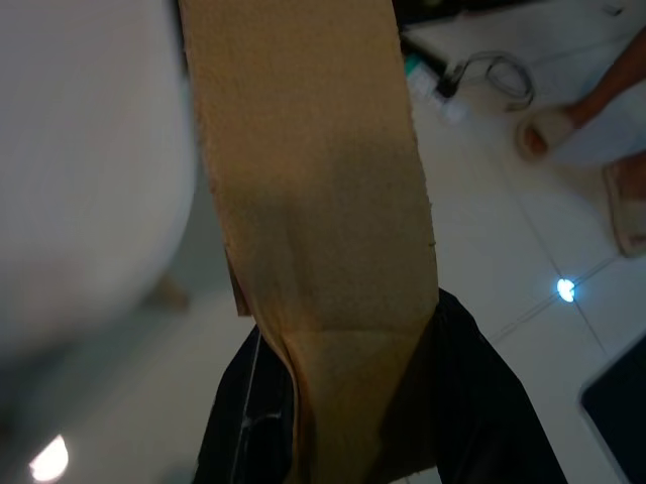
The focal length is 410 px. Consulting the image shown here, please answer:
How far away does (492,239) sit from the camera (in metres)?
0.85

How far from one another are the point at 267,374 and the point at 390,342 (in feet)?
0.08

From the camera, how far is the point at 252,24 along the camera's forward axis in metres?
0.09

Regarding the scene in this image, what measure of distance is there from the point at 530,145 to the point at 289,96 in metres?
1.03

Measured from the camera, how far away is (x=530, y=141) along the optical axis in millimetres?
966

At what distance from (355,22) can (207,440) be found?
0.288 ft

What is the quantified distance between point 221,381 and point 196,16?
7.3 centimetres

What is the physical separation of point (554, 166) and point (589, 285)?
0.29 metres

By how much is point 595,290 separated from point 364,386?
1.00 meters

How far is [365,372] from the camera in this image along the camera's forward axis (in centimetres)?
8.1

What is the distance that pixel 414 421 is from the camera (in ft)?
0.28

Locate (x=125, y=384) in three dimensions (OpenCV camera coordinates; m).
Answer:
(-0.414, 0.309, 0.855)

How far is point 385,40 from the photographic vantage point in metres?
0.09

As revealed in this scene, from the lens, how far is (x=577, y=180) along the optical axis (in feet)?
3.19

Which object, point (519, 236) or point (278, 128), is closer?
point (278, 128)

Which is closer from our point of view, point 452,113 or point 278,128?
point 278,128

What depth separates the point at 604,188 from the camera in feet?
3.26

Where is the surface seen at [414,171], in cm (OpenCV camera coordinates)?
(2.0, -1.4, 8.9)

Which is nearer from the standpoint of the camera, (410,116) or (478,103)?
(410,116)

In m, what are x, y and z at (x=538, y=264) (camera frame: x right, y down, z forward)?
(0.456, 0.058, 0.862)

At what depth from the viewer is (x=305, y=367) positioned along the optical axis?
78 mm
